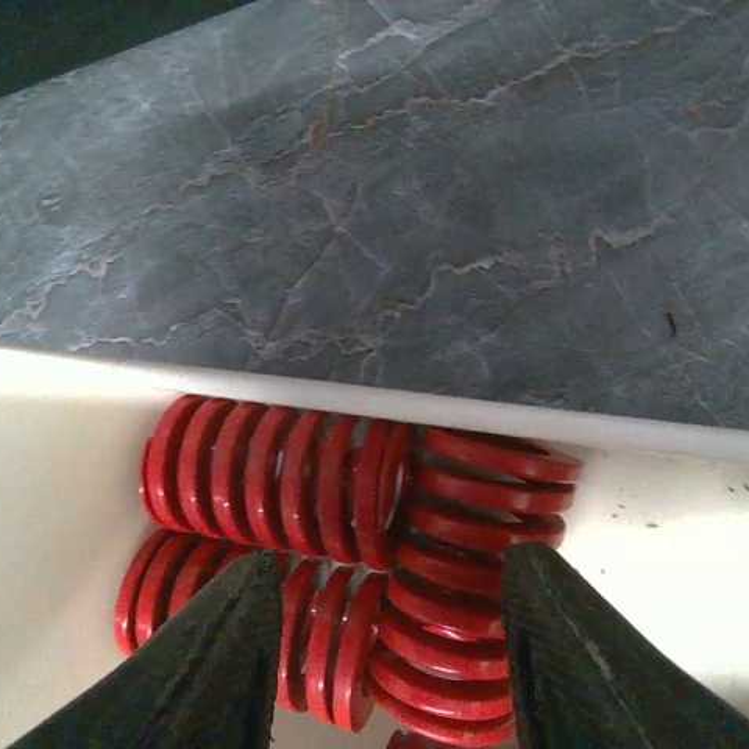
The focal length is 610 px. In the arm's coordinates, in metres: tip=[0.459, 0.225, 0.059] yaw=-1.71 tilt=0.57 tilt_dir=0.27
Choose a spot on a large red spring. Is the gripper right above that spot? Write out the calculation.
Large red spring: at (276, 476)
Going straight down, the gripper lands at: (396, 560)
Gap right in the picture ≈ -0.022 m
Gap up in the picture ≈ 0.014 m
Picture right, in the arm's axes = (cos(yaw), sin(yaw)) = (cos(-1.71), sin(-1.71)) = (-0.139, -0.990)
Picture up, in the arm's axes = (-sin(yaw), cos(yaw)) = (0.990, -0.139)
Move = gap right × picture right + gap up × picture up = -0.022 × (-0.139, -0.990) + 0.014 × (0.990, -0.139) = (0.017, 0.020) m
New position = tip + move = (0.459, 0.225) + (0.017, 0.020) = (0.476, 0.245) m
Length of the move = √(0.017² + 0.020²) = 0.026 m
Lined up (within 0.02 m)? 0.026 ≥ 0.02, so no
